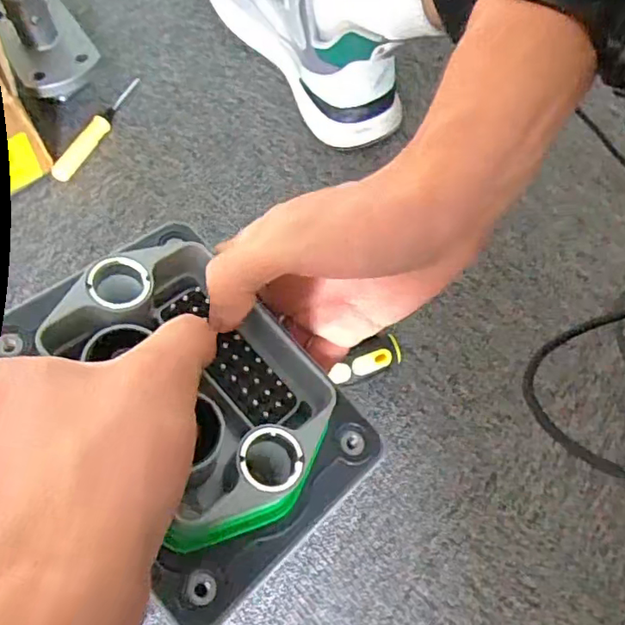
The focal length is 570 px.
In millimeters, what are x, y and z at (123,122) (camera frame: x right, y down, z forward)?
(-176, -177, 528)

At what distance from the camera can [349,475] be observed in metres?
0.247

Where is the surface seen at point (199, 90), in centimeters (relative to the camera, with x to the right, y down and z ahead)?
(-11.0, -21.6, 55.3)

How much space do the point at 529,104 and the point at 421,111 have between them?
1.299 feet

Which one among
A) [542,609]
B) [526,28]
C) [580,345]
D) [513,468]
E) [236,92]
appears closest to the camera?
[526,28]

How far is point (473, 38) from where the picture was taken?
8.21 inches

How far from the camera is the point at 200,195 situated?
50.0 centimetres

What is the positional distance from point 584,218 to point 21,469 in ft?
1.641

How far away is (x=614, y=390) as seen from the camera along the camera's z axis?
0.441 m

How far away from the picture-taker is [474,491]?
0.407 metres

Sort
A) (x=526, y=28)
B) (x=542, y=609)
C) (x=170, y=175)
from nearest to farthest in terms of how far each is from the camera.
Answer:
(x=526, y=28), (x=542, y=609), (x=170, y=175)

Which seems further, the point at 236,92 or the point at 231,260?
the point at 236,92

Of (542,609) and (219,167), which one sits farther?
(219,167)

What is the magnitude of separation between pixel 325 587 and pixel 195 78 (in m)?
0.467

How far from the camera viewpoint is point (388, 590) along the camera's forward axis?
377 mm

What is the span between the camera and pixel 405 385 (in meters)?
0.438

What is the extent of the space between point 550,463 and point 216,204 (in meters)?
0.340

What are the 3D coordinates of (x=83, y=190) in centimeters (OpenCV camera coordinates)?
(-20.1, -10.7, 50.0)

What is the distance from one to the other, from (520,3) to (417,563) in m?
0.335

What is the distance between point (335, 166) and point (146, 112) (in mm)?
185

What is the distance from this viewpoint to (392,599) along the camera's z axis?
375 mm

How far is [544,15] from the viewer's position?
0.197 metres
